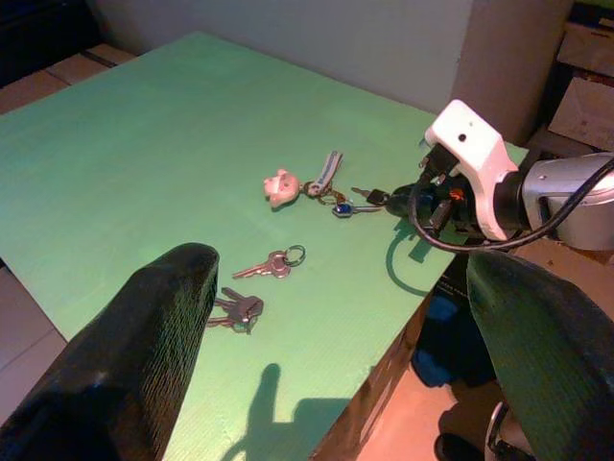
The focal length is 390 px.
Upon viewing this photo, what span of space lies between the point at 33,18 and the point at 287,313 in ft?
2.981

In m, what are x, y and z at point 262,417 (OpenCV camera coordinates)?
(-0.034, 0.131, 0.276)

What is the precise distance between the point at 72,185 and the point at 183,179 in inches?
5.03

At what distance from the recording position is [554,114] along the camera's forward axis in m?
0.883

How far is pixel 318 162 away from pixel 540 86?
0.674 meters

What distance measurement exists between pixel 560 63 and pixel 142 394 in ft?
3.395

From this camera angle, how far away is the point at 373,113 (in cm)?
51.1

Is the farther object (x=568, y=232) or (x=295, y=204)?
(x=295, y=204)

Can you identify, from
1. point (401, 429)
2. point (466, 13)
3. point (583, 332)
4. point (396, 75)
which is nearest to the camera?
point (583, 332)

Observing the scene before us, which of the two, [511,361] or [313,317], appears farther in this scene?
[313,317]

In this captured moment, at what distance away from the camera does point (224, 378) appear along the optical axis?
293mm

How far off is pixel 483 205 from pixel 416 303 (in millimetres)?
99

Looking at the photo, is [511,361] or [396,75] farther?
[396,75]

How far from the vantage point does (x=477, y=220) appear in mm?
307

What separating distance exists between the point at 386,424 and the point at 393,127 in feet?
1.901

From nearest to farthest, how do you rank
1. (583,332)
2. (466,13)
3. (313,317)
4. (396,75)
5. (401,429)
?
(583,332) → (313,317) → (466,13) → (396,75) → (401,429)

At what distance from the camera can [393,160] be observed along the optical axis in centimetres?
44.7

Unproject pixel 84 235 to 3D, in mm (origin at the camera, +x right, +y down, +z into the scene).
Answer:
(-227, 3, 390)

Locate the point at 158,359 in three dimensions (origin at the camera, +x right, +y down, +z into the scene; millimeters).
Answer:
(-26, 21, 66)

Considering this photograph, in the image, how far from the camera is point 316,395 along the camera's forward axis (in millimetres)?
286

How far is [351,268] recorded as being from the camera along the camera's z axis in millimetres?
355

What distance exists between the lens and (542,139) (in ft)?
2.957

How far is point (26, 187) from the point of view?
44.1 cm
